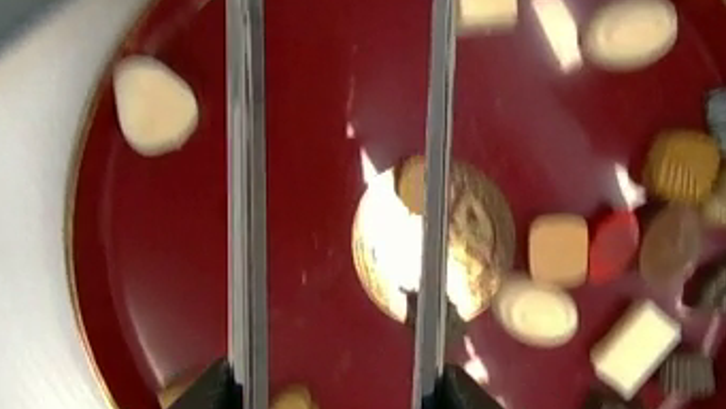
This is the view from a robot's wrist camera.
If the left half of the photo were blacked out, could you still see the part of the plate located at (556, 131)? yes
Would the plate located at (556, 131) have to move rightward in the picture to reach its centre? no
